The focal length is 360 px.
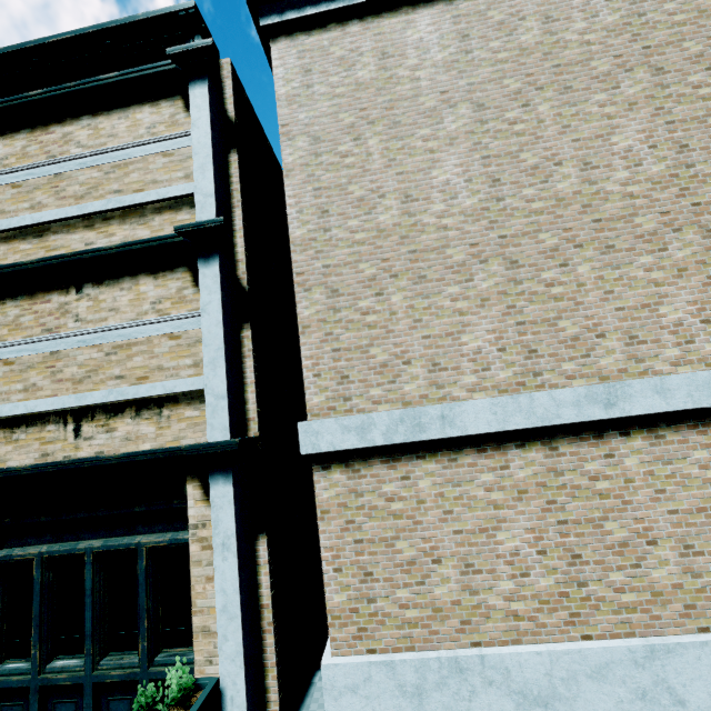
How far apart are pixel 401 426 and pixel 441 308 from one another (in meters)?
1.56

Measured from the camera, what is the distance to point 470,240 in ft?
15.1

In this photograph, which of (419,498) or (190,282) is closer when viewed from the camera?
(419,498)

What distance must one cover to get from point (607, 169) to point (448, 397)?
3.57 meters

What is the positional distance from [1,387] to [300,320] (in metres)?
4.36

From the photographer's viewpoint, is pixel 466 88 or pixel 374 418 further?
pixel 466 88

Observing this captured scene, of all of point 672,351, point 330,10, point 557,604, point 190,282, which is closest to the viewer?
point 557,604

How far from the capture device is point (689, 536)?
12.5 ft

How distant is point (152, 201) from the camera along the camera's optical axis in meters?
5.14

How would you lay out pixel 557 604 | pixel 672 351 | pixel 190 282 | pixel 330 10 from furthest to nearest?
pixel 330 10
pixel 190 282
pixel 672 351
pixel 557 604

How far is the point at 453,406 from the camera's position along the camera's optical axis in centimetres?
420

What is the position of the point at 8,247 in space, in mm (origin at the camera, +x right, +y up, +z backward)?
(-5245, 1637, -5371)

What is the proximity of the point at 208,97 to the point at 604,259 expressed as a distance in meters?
5.88

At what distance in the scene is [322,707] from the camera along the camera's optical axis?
185 inches

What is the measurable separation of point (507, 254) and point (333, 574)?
4.44m

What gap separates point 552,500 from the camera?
4020 mm

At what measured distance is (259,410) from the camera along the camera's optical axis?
16.2ft

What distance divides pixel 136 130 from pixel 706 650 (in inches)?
377

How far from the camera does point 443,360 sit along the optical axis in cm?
440

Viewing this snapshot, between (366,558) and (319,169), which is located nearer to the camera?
(366,558)

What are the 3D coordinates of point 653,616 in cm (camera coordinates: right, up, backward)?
(314, -274, -374)

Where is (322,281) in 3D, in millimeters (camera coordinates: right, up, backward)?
(-438, 987, -4750)

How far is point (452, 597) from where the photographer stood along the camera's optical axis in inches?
157
